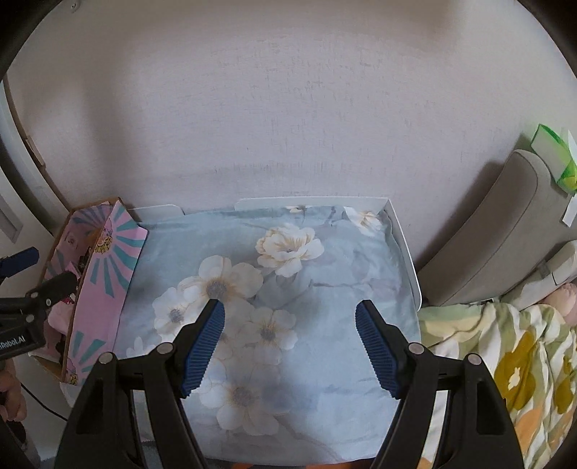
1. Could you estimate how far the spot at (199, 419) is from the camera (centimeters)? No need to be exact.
20 cm
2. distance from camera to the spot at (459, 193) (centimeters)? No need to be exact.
36 cm
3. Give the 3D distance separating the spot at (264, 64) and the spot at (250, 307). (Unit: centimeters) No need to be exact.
30 cm
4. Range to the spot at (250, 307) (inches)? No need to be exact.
11 in
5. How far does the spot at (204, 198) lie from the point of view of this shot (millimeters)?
341 mm
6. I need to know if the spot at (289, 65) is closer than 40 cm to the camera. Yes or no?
Yes
